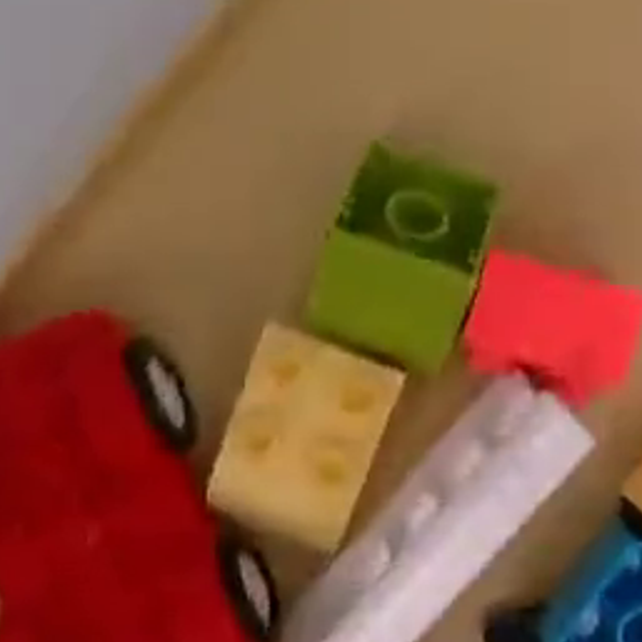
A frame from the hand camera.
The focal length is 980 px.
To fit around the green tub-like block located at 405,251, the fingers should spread 1.2 in.
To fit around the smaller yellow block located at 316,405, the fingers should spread 1.2 in.
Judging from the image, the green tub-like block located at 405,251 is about 1.7 in long.
